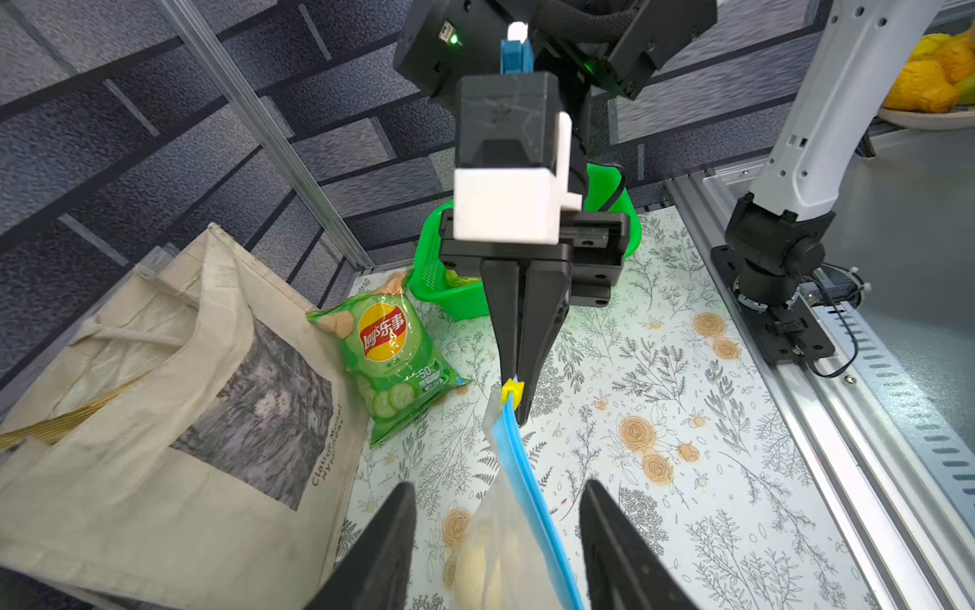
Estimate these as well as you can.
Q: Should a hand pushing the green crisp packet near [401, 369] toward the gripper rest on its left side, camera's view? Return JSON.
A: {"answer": "yes"}
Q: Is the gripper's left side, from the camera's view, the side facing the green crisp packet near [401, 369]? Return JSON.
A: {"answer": "yes"}
